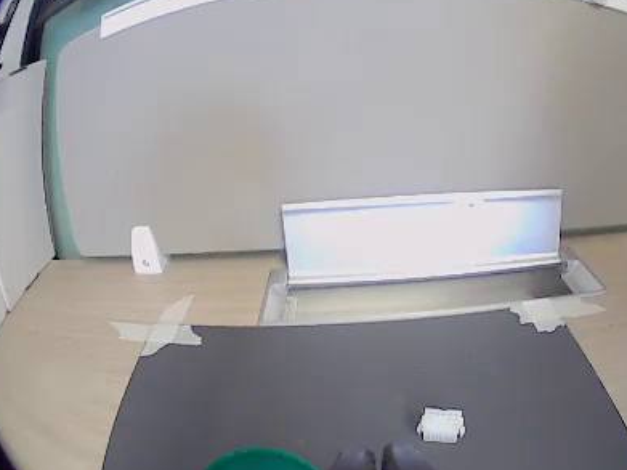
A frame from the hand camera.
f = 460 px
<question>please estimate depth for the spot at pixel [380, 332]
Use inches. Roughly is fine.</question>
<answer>15 inches</answer>
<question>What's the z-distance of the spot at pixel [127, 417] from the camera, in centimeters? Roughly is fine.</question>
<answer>29 centimeters</answer>
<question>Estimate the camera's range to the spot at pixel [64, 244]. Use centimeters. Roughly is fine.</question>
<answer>60 centimeters</answer>
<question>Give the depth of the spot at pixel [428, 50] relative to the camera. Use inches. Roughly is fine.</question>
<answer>16 inches</answer>
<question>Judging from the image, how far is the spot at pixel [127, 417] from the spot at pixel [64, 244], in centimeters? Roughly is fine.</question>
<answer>42 centimeters</answer>
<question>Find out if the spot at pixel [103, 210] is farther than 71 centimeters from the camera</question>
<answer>No</answer>
